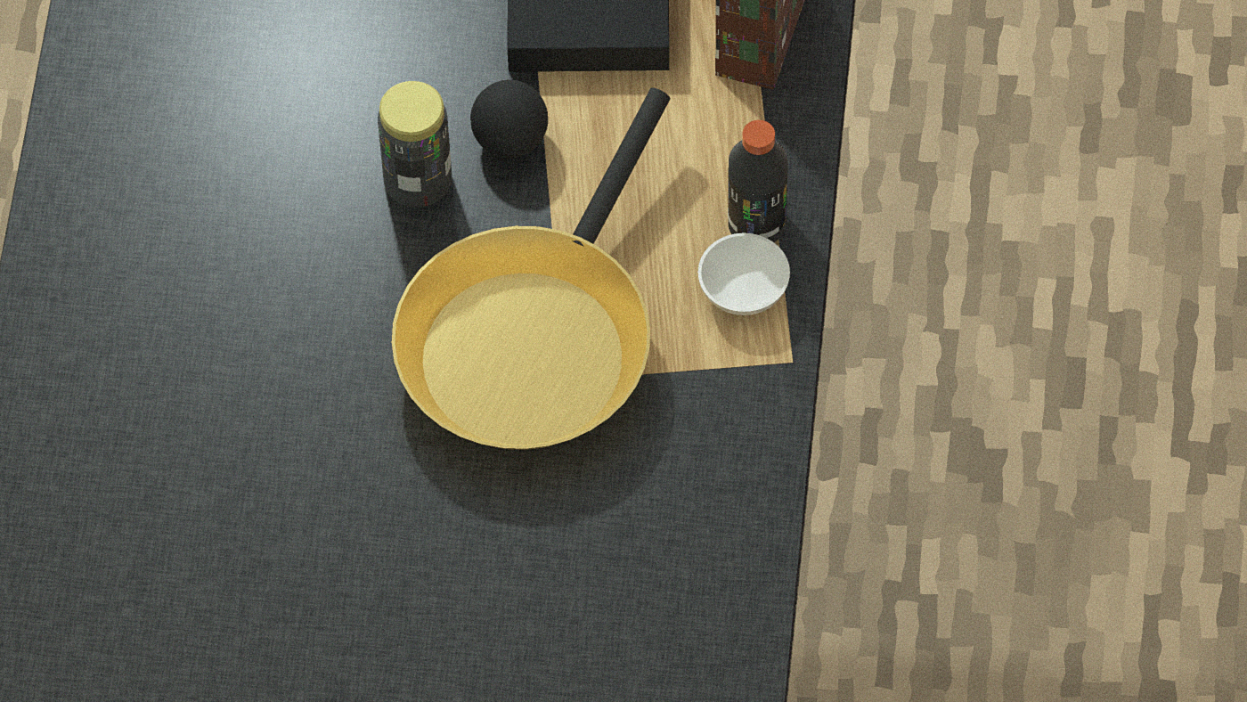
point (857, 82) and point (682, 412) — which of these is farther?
point (857, 82)

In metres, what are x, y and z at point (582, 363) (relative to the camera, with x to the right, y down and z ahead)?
(-0.039, 0.011, 4.800)

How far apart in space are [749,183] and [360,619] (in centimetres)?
54.5

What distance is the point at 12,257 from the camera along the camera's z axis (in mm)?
4872

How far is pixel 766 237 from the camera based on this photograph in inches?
191.07

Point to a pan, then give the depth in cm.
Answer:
[528,323], 482.2 cm

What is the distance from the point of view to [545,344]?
4.81 metres

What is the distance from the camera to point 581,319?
4.82 metres

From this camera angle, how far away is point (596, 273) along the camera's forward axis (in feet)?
15.83

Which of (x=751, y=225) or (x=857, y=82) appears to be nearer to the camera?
(x=751, y=225)

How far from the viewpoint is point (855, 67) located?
5977mm

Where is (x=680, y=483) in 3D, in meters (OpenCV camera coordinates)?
(0.052, 0.122, 4.739)

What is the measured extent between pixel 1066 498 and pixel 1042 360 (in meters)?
0.18

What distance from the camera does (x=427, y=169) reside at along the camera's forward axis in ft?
15.86

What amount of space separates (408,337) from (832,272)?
1136 mm

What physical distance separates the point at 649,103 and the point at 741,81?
0.438 ft

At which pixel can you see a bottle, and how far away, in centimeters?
(757, 183), 477.2 centimeters

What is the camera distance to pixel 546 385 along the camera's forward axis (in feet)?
15.71

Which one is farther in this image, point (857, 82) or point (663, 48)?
point (857, 82)
